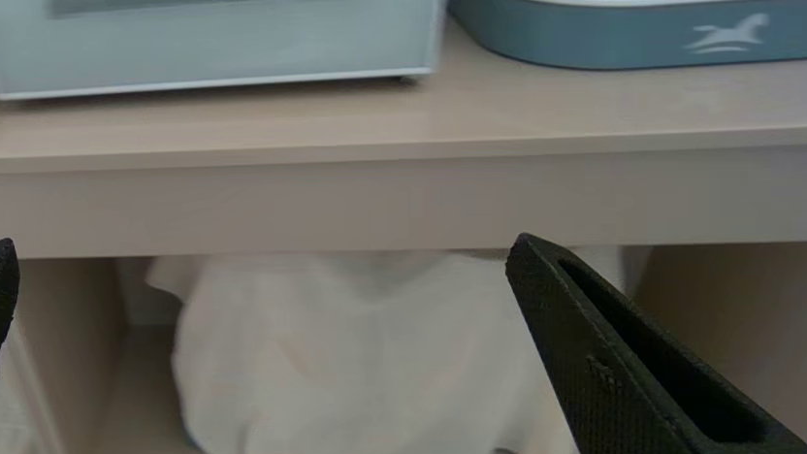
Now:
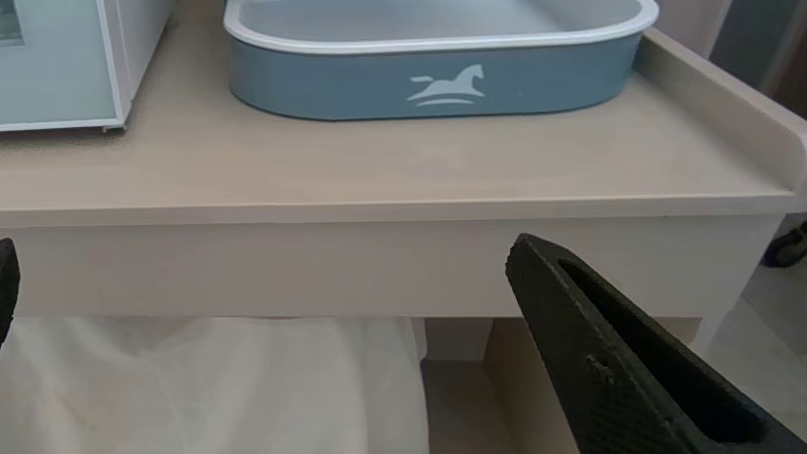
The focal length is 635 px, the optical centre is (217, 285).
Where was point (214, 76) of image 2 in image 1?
[458, 38]
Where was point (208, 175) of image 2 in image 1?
[529, 113]
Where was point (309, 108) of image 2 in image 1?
[587, 59]
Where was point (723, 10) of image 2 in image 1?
out of view
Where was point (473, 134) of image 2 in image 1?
[749, 78]
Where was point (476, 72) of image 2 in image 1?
[759, 20]
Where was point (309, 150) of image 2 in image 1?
[607, 94]
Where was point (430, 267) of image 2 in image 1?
[732, 192]
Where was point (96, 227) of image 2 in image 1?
[439, 159]
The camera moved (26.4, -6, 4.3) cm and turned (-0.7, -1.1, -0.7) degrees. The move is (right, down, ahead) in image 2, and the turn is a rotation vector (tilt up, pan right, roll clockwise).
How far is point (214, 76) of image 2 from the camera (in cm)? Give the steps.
Match in image 1: (458, 38)
Lens distortion: small
With the camera's turn undone = (458, 38) rotated by (0.7, 1.1, 0.7) degrees = (476, 30)
Parallax in x = 476 − 214 = 262 px
Pixels from centre = 476 − 217 = 259 px
Depth = (focal length × move right − pixels from centre × move ahead) / parallax = (635 × 26.4 − 259 × 4.3) / 262 = (16764 − 1113.7) / 262 = 15650.3 / 262 = 59.7 cm
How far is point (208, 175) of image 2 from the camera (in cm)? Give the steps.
Match in image 1: (529, 113)
Lens distortion: small
With the camera's turn undone = (529, 113) rotated by (0.7, 1.1, 0.7) degrees = (548, 107)
Parallax in x = 548 − 208 = 340 px
Pixels from centre = 548 − 217 = 331 px
Depth = (focal length × move right − pixels from centre × move ahead) / parallax = (635 × 26.4 − 331 × 4.3) / 340 = (16764 − 1423.3) / 340 = 15340.7 / 340 = 45.1 cm
